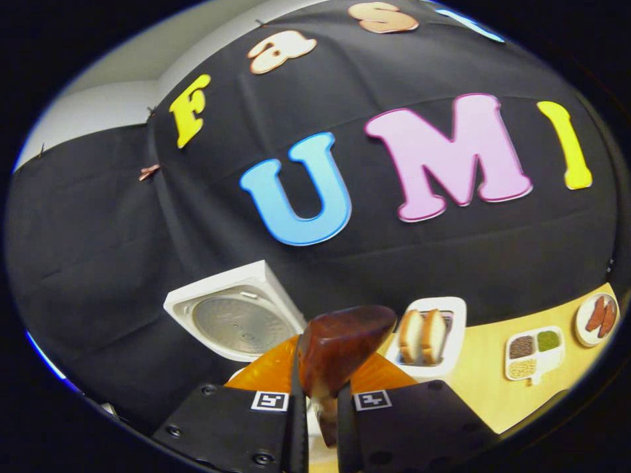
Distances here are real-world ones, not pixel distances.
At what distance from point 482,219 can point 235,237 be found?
28.56 inches

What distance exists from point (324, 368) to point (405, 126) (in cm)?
54.2

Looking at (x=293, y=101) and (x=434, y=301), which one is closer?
(x=434, y=301)

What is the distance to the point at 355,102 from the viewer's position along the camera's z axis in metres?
0.44

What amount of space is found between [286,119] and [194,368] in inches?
51.67

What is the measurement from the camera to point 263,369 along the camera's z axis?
0.279 feet

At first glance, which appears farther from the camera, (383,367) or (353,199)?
(353,199)

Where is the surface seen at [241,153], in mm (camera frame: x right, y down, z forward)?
(-221, -281, 564)

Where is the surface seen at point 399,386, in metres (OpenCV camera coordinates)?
(0.036, 0.075, 0.066)

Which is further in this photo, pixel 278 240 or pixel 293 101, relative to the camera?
pixel 278 240

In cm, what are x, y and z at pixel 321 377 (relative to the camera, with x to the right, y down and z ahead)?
(0.2, 6.2, 6.6)

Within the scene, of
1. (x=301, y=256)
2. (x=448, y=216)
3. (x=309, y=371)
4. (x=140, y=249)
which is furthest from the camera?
(x=140, y=249)

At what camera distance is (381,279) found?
0.58 meters

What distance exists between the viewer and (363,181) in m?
0.51

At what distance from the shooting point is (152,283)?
757 millimetres

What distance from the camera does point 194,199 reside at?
2.151 feet

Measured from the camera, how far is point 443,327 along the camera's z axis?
0.865 ft

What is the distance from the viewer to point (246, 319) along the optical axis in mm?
326

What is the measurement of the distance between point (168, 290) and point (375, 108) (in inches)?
42.27

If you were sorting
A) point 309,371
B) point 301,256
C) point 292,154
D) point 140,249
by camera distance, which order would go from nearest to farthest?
1. point 309,371
2. point 292,154
3. point 301,256
4. point 140,249

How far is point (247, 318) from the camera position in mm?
325

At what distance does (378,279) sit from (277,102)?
0.66 meters

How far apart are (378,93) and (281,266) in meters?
0.64
